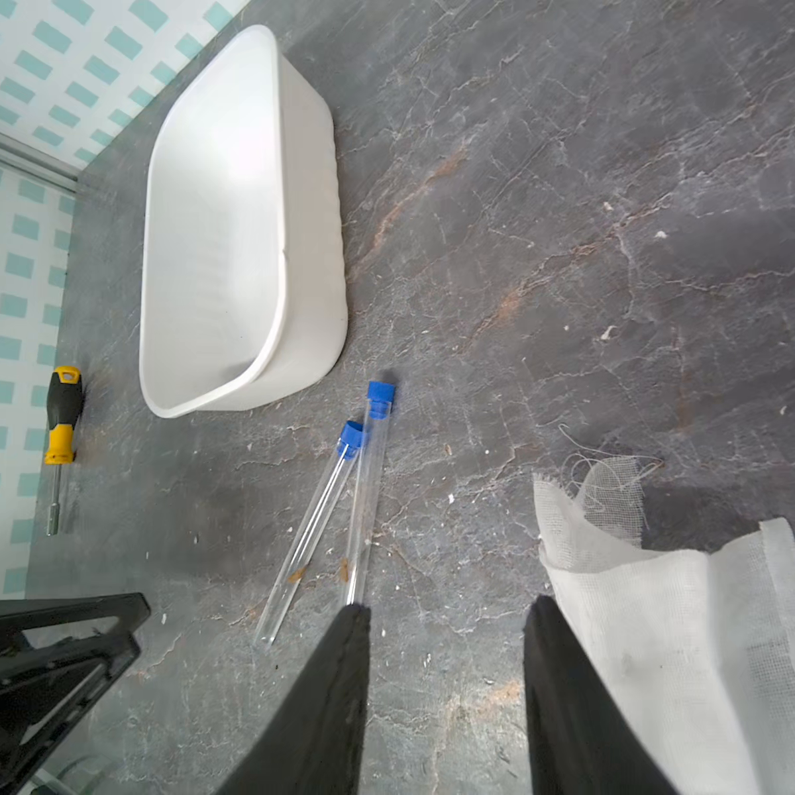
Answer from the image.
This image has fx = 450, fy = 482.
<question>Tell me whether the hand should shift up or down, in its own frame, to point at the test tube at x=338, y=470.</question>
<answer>Down.</answer>
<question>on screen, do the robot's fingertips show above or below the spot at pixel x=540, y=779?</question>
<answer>Above.</answer>
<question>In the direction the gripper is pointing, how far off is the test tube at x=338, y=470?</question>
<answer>Roughly 17.4 cm.</answer>
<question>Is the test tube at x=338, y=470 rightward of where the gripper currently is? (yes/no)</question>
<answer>No</answer>
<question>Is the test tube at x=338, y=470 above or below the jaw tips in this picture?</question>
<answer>Above.</answer>
